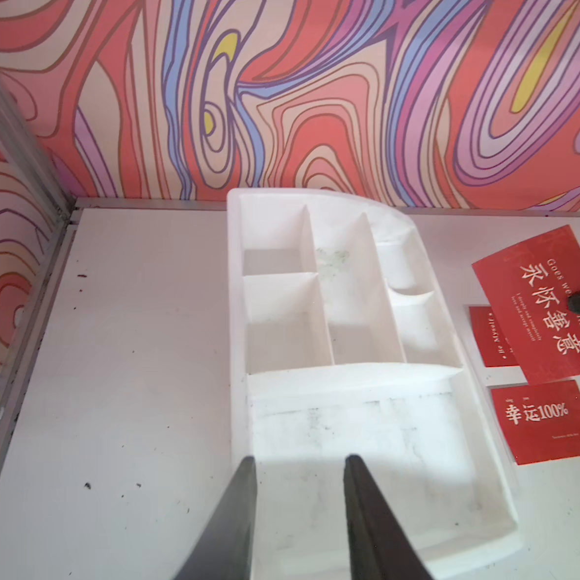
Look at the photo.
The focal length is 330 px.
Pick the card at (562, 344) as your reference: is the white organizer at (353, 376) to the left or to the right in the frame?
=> Left.
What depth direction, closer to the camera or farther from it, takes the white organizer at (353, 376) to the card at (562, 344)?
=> Farther.
